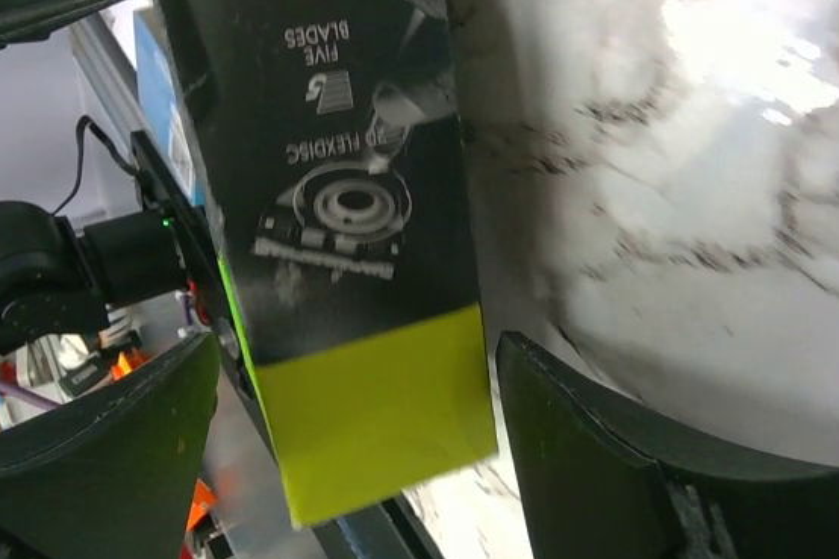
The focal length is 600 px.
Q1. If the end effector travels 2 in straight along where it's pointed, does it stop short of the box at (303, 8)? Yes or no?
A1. no

